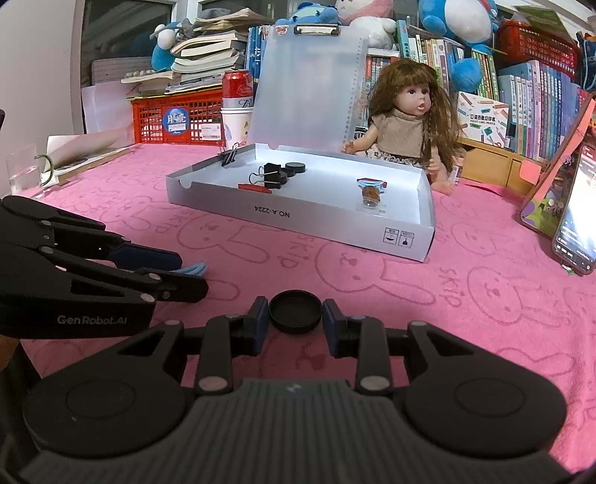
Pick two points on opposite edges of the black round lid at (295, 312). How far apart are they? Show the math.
Real size ≈ 2.6 cm
Opposite edges: (295, 289), (295, 334)
Apparent size = 334 − 289 = 45 px
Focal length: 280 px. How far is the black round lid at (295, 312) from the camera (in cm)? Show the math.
Depth = focal length × real size / apparent size = 280 × 2.6 / 45 = 16.2 cm
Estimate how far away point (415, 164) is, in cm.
45.7
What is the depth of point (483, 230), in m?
0.300
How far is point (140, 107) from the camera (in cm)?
67.2
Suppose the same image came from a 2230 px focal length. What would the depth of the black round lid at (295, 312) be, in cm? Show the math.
Depth = focal length × real size / apparent size = 2230 × 2.6 / 45 = 128.8 cm
